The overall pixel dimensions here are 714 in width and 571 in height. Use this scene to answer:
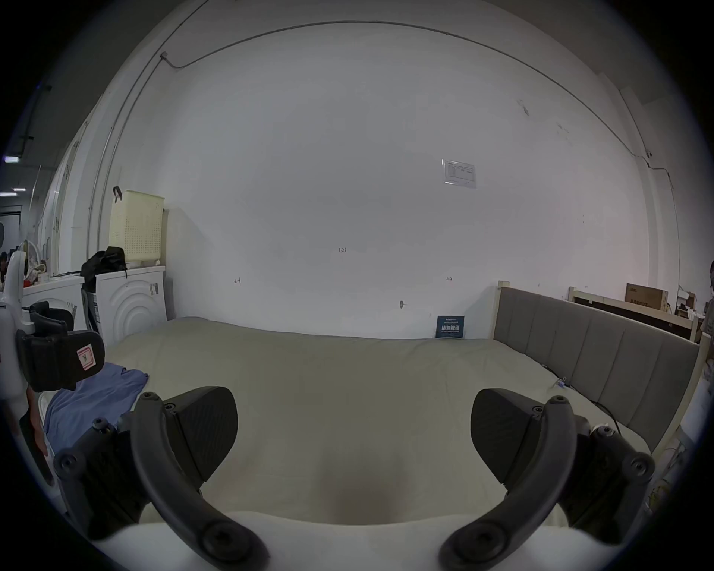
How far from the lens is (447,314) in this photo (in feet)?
3.771

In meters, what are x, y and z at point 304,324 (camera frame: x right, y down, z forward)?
(-0.301, 0.219, 1.168)

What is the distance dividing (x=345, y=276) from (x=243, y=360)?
25.97 inches

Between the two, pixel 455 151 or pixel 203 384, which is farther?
pixel 455 151

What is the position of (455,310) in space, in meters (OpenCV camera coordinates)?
(0.573, 0.146, 1.146)

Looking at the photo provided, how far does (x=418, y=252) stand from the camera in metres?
1.117

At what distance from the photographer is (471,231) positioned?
109.4 cm

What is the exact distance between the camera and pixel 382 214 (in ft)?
3.593

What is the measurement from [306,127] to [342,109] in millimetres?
250

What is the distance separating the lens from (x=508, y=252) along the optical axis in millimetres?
1097

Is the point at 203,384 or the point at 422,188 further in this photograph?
the point at 422,188

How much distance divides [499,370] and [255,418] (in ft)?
2.810

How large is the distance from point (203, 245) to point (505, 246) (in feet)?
6.317

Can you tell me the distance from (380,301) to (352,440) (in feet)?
2.645

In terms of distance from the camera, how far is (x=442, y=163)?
104.8cm

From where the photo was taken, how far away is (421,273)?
1129mm

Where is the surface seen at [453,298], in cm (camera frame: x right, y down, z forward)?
(55.5, 7.4, 113.9)

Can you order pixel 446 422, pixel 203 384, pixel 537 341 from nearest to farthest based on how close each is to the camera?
pixel 446 422
pixel 203 384
pixel 537 341

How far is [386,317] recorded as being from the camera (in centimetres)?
115.9

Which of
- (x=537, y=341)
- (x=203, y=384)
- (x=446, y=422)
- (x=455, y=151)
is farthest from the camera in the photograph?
(x=455, y=151)

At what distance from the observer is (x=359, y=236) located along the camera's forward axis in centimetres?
111.2

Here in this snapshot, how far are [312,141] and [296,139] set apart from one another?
0.108 metres

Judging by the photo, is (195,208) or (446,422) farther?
(195,208)
